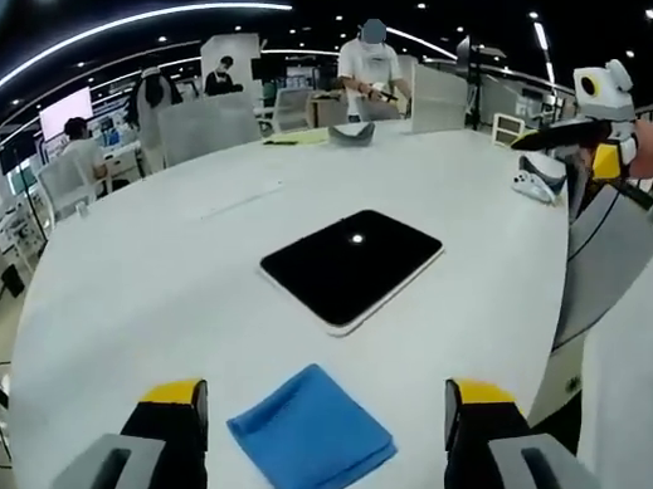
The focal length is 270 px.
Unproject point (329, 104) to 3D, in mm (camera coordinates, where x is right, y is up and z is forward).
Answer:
(61, 2507, 4293)

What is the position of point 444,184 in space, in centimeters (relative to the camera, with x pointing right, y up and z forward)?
(29.2, 15.3, 60.1)

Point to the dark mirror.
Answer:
[351, 267]

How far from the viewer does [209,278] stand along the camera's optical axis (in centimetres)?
33.3

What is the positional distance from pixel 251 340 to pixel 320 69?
21.801ft

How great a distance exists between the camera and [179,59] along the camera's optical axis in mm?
4560

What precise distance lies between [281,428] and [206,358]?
0.110 meters

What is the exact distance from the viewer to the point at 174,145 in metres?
0.950

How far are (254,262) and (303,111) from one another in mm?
2885

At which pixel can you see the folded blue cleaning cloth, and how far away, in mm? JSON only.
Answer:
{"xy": [311, 436], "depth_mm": 159}

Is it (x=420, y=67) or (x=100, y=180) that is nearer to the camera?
(x=420, y=67)

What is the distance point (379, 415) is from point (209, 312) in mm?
216

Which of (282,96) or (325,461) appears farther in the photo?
(282,96)

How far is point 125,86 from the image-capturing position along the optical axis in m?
4.151

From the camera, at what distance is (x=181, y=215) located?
1.652 feet

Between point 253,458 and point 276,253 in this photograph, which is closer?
point 253,458

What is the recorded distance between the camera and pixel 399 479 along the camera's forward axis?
0.132 meters

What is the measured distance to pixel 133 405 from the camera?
0.566 ft

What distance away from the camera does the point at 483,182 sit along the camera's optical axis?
0.634m
